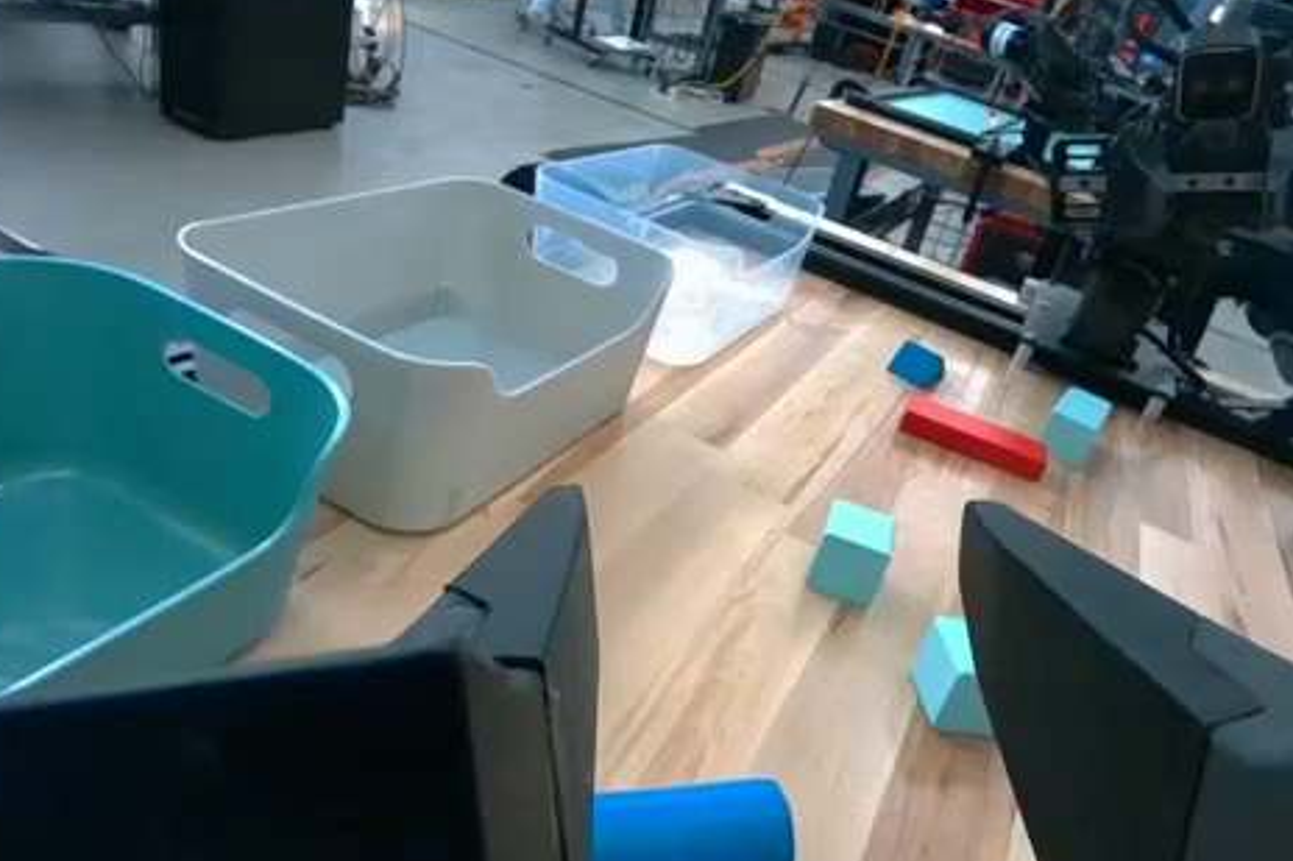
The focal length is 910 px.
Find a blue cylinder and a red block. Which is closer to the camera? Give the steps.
Blue cylinder: at (689, 831), depth ~ 23.5 cm
Red block: at (943, 424), depth ~ 54.2 cm
Depths: 23.5 < 54.2
Closer to the camera: blue cylinder
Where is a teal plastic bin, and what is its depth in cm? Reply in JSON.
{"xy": [96, 497], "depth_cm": 30.9}
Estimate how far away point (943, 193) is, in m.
1.804
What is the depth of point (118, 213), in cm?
234.6
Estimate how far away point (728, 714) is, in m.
0.311
